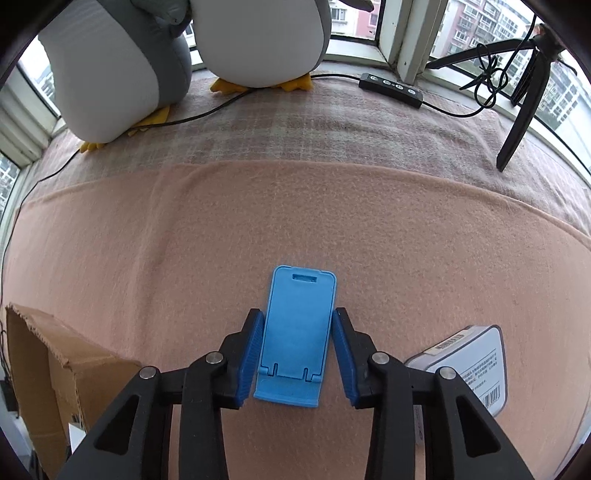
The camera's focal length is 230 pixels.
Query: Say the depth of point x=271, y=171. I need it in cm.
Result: 15.3 cm
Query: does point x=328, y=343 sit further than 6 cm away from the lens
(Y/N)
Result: Y
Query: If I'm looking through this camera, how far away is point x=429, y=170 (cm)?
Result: 15.4 cm
